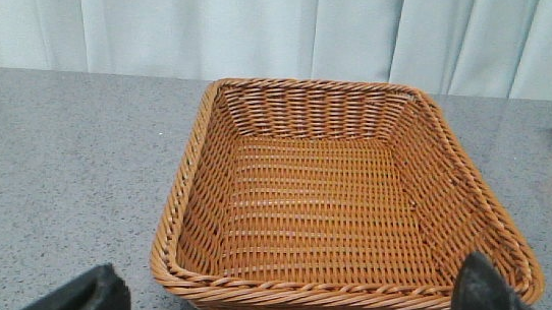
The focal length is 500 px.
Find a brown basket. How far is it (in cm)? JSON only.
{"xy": [330, 205], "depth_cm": 45.6}
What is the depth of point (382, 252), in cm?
40.5
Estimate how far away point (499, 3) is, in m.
0.691
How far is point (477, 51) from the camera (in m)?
0.726
